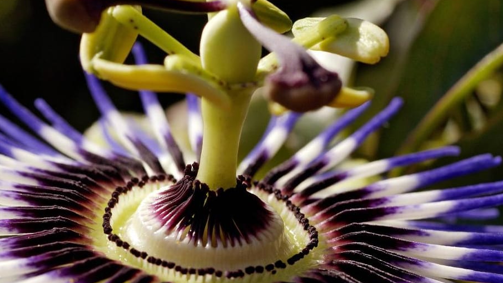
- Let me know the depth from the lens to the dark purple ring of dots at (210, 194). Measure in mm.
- It's about 124 mm away.
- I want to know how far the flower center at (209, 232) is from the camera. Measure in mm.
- I'd say 123 mm.
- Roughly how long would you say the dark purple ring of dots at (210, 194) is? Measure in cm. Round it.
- Roughly 2 cm at its longest.
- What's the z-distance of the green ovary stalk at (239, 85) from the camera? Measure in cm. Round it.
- I'd say 12 cm.
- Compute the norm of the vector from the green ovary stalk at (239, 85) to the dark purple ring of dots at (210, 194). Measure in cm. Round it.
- Best guess: 1 cm.
